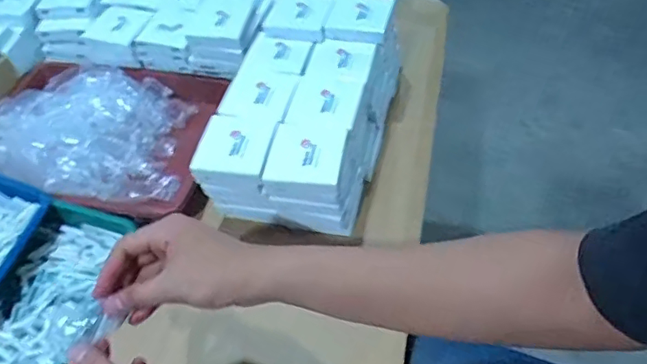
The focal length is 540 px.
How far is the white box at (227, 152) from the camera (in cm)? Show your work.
Endpoints: (241, 117), (221, 187)
Physical span ≈ 8.6 cm
Apparent span = √((241 - 221)² + (187 - 117)²) = 73 px
Depth = focal length · physical span / apparent span = 540 · 8.6 / 73 = 63.6 cm
